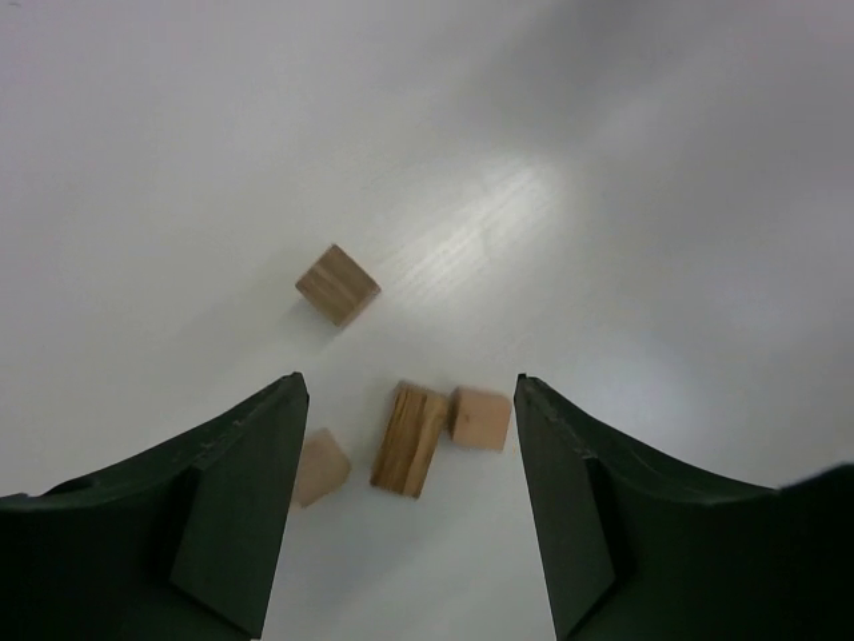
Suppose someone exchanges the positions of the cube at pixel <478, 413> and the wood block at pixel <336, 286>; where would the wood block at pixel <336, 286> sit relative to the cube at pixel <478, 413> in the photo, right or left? Right.
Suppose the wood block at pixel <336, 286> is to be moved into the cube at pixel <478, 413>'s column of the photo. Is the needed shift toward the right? Yes.
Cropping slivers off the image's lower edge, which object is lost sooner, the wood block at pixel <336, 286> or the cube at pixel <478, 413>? The cube.
